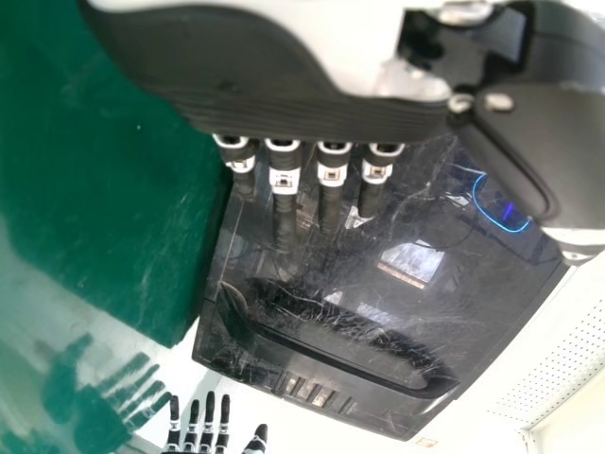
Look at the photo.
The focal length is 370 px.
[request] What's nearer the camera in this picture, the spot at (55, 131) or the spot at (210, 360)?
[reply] spot at (55, 131)
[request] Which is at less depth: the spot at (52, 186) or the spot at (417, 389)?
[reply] spot at (52, 186)
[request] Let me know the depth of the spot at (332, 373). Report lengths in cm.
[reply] 25.2
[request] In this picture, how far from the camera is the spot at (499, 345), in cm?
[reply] 23.4
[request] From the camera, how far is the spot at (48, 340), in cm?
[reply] 11.9
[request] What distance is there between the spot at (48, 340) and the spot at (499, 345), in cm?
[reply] 27.2
